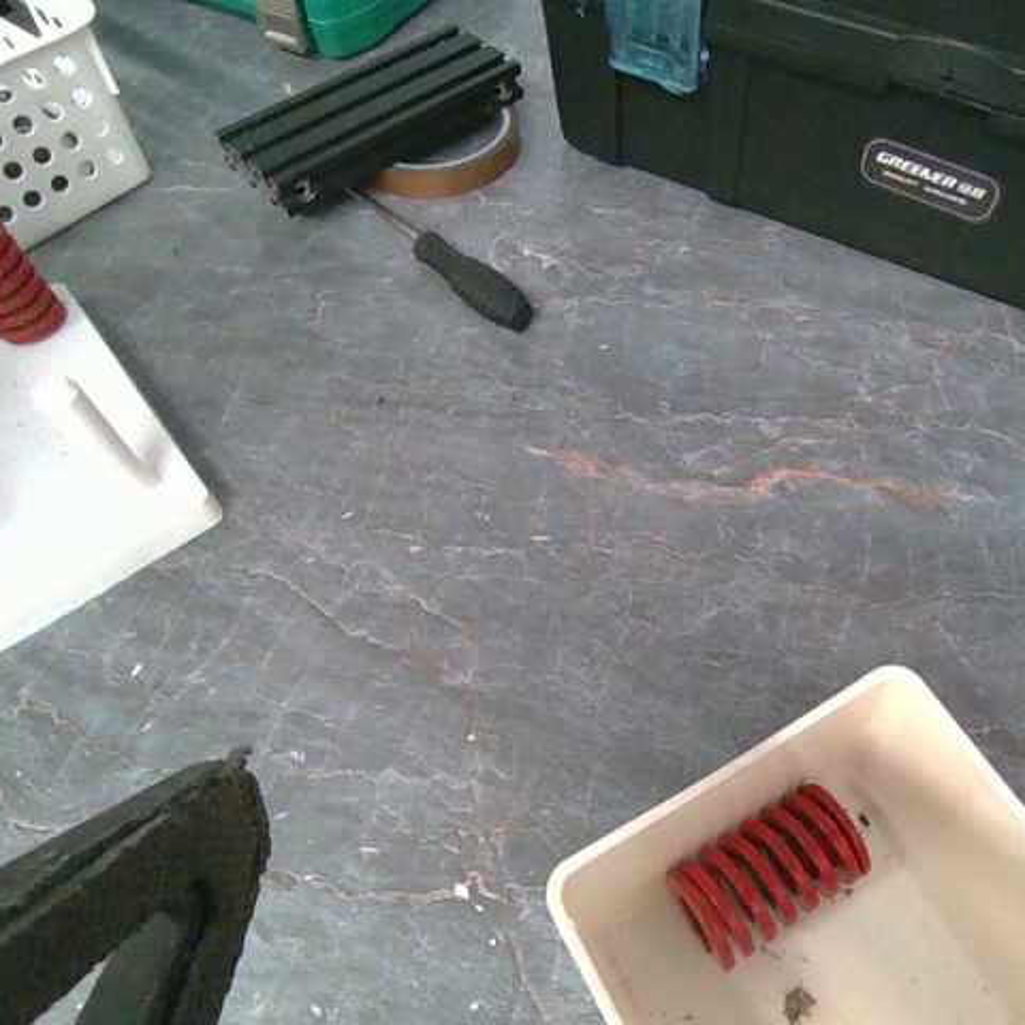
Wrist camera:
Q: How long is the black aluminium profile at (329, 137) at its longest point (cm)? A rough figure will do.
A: 15 cm
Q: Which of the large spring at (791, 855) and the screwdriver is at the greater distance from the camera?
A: The screwdriver
